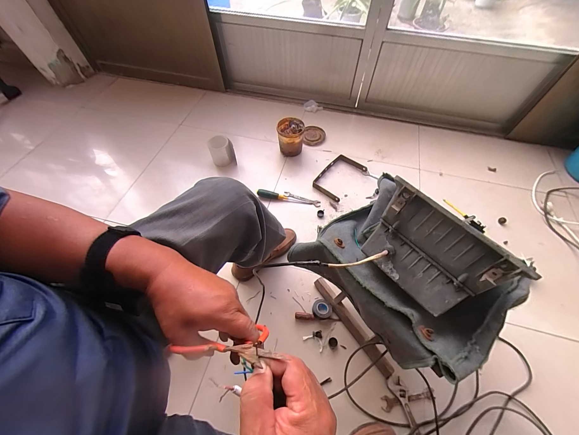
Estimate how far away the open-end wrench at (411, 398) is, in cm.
66.4
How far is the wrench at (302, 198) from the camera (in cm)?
102.9
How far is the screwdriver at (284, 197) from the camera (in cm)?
101.0
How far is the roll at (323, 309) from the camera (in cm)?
77.4
